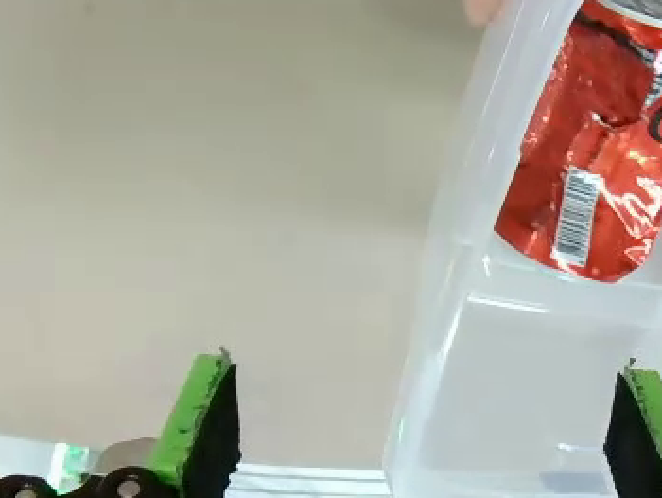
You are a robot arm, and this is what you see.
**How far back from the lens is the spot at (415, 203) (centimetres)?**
roughly 38.5 centimetres

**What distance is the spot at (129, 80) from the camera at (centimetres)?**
roughly 33.8 centimetres

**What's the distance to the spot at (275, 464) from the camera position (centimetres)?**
roughly 51.7 centimetres

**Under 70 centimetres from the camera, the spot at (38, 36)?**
yes

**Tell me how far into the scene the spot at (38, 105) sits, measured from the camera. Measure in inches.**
roughly 13.5 inches

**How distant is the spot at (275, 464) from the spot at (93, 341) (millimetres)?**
roughly 173 millimetres

